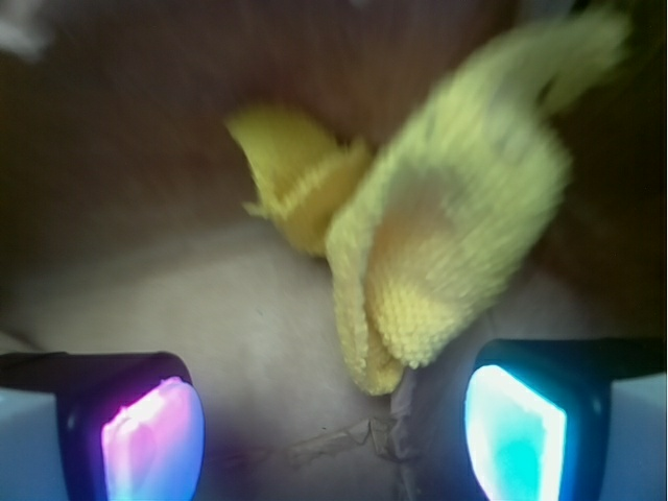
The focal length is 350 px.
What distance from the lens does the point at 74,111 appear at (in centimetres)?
9.0

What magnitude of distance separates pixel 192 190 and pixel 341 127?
0.056 m

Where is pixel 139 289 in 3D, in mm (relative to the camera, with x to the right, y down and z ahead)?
(-62, 12, 118)

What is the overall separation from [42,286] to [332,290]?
0.102m

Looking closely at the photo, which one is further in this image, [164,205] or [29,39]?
[164,205]

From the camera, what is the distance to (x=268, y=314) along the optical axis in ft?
0.383

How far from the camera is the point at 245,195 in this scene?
124mm

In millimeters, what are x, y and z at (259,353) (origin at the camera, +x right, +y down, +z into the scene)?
(-19, 32, 111)

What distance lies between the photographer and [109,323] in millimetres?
112

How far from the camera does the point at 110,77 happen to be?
0.086 metres

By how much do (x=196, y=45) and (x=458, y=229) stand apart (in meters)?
0.077

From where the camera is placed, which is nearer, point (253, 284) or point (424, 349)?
point (424, 349)

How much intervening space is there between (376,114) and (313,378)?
0.266ft

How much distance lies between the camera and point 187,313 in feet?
0.378

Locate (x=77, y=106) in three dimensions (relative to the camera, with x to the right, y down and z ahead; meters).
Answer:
(-0.066, -0.041, 0.089)

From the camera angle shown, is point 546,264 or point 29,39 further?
point 546,264

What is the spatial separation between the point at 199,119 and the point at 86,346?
3.21 inches

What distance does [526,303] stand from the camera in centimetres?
11.3

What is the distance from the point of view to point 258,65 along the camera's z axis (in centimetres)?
8.7

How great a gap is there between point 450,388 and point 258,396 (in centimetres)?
6.1

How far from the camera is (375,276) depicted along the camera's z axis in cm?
7.0
